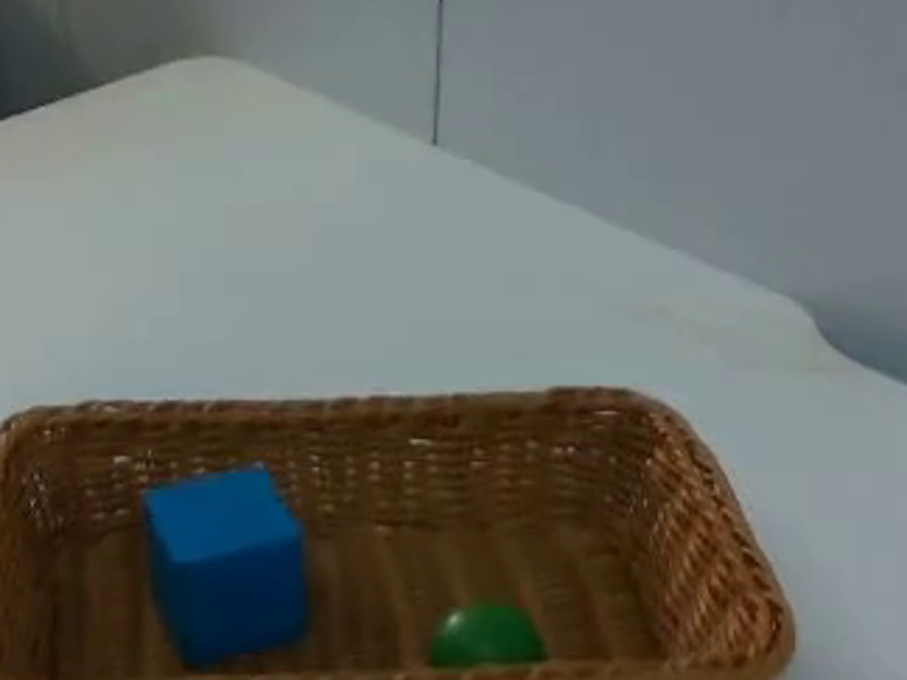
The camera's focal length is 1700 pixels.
Operator: How wide do my fingers need to spread to hold the blue cube in mm?
Robot: 58 mm
Operator: Which one is more in the foreground, the basket or the green ball?
Robot: The green ball
